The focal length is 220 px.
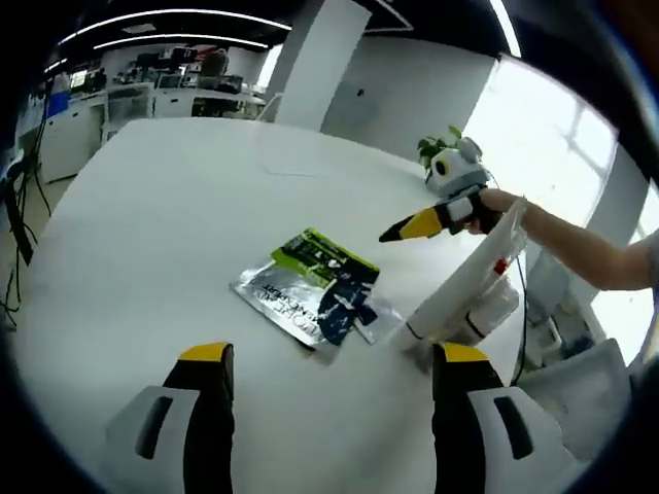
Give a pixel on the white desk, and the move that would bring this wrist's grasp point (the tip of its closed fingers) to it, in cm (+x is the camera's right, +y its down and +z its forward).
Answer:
(154, 227), offset (-21.5, -7.3, 7.4)

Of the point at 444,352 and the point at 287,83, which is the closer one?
the point at 444,352

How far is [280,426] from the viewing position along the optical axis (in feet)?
0.37

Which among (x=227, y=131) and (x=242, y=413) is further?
(x=227, y=131)

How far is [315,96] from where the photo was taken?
2.37 meters

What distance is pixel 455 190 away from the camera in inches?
10.74

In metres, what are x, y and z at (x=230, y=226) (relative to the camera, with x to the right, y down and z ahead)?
(-0.133, -0.025, 0.256)

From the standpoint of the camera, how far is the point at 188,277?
0.580ft

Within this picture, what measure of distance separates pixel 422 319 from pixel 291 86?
112.69 inches

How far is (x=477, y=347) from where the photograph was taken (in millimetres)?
246

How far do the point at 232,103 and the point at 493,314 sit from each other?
3446 millimetres

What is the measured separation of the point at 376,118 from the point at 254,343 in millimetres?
3226

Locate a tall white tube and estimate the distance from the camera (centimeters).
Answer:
[469, 275], 14.2 centimeters

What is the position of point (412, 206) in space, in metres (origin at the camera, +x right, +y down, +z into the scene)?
(0.232, -0.120, 0.613)

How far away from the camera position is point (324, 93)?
2.40 meters

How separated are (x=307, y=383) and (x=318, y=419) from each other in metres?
0.03

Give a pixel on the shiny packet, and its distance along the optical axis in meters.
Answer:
(314, 290), 0.225 meters

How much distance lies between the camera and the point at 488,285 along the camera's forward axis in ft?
0.50

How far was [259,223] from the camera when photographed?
28.2 cm

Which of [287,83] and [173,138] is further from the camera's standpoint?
[287,83]
